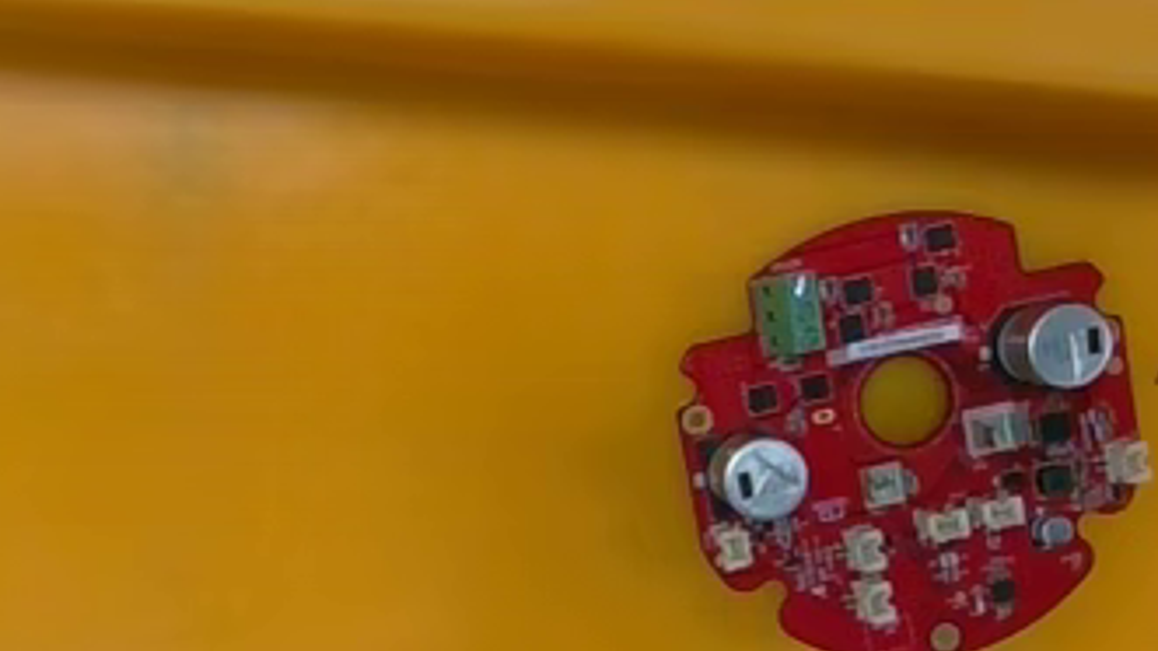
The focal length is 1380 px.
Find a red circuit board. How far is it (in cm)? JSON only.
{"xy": [953, 540], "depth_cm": 27.9}
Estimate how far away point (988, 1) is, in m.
0.202
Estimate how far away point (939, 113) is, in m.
0.259
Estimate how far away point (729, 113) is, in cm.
26.6
